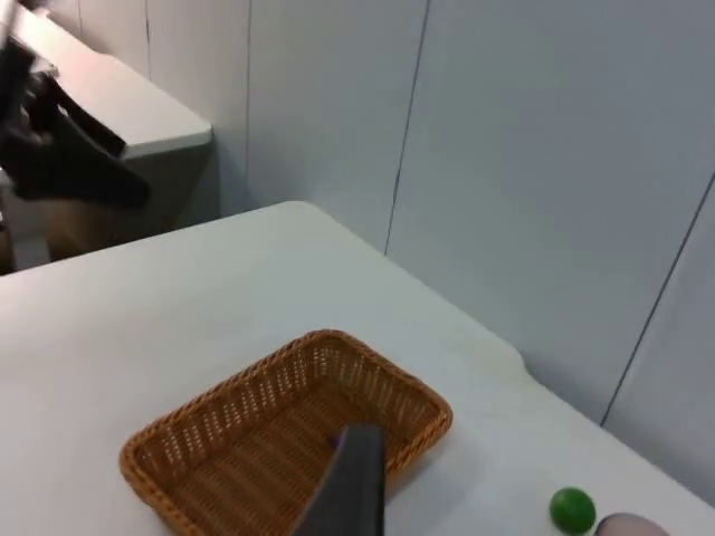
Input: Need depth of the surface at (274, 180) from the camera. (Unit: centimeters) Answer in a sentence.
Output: The surface at (274, 180) appears at a camera distance of 125.6 cm.
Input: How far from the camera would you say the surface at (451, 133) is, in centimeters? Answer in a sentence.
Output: The camera is separated from the surface at (451, 133) by 89.4 cm.
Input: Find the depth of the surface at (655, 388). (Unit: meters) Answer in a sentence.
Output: The surface at (655, 388) sits 0.784 m from the camera.
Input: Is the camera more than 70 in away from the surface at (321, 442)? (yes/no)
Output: No.
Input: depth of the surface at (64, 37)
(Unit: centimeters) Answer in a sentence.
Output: From where the picture was taken, the surface at (64, 37) is about 167.5 cm away.
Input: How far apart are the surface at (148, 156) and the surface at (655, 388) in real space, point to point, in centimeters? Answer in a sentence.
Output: The estimated distance from the surface at (655, 388) to the surface at (148, 156) is 101.9 cm.
